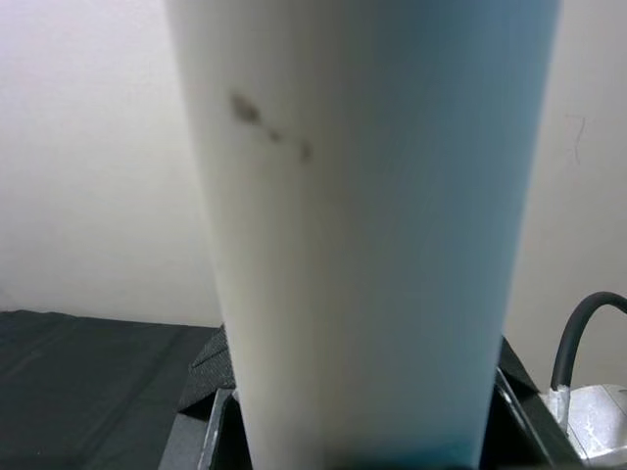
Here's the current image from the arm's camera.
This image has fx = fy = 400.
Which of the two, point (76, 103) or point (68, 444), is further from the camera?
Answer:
point (76, 103)
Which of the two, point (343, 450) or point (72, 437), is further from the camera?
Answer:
point (72, 437)
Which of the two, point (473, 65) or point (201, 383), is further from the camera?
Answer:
point (201, 383)
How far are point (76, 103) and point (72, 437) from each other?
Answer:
approx. 0.475 meters
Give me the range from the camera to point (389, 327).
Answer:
approx. 0.056 meters
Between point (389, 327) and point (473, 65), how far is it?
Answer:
approx. 0.035 meters
